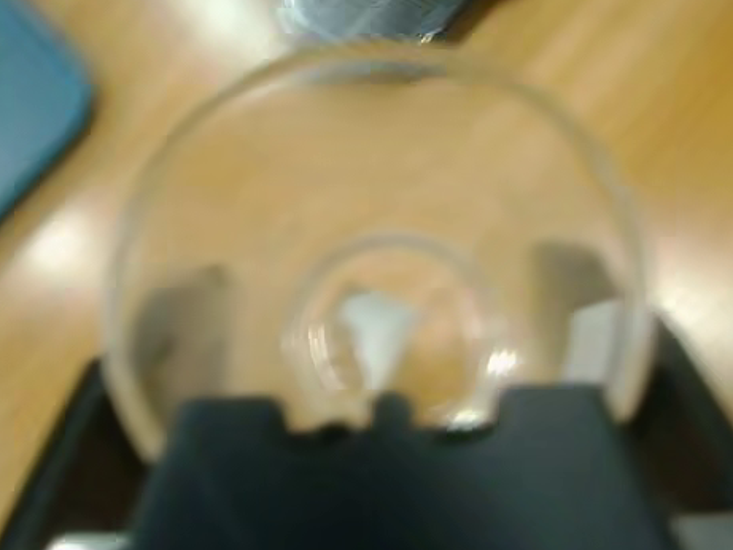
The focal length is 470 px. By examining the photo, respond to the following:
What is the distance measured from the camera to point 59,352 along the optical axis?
0.234 metres

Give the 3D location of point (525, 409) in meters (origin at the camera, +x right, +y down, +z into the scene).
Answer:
(0.018, 0.015, 0.053)

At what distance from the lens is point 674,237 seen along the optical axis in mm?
190

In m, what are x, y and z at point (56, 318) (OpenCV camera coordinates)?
(-0.154, 0.022, 0.239)

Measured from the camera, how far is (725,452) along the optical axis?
2.59 inches

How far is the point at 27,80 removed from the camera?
0.282m

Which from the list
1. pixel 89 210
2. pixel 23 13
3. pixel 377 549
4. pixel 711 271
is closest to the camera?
pixel 377 549

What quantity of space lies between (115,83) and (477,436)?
295 millimetres

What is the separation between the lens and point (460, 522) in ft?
0.141

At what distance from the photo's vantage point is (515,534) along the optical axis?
41 mm

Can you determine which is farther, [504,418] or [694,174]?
[694,174]

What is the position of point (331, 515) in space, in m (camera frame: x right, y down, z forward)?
(-0.003, 0.023, 0.045)

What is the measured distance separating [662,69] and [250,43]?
0.666 ft

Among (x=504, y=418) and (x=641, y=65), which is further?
(x=641, y=65)

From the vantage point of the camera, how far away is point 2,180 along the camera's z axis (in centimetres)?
26.7

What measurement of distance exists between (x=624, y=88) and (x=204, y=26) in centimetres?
22.0

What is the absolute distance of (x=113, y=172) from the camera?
25.5 centimetres

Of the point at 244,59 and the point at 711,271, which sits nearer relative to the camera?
the point at 711,271

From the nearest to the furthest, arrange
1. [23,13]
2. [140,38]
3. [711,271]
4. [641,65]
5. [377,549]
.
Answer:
[377,549]
[711,271]
[641,65]
[140,38]
[23,13]

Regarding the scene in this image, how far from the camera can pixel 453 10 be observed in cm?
21.0

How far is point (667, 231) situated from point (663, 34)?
0.095 m

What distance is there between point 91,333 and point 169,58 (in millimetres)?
154

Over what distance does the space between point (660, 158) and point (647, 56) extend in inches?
1.99
